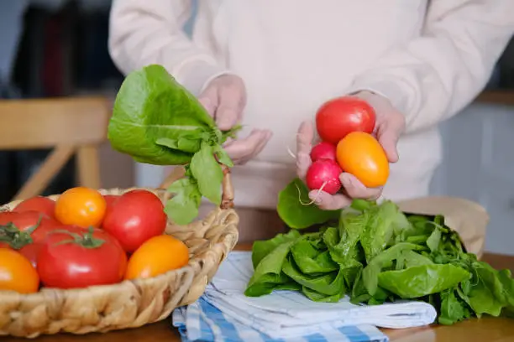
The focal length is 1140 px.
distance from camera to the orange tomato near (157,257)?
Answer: around 1.1 m
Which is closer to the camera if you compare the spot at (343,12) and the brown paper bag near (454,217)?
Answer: the brown paper bag near (454,217)
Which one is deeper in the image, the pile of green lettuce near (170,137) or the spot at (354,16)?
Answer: the spot at (354,16)
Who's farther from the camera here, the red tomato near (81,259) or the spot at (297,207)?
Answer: the spot at (297,207)
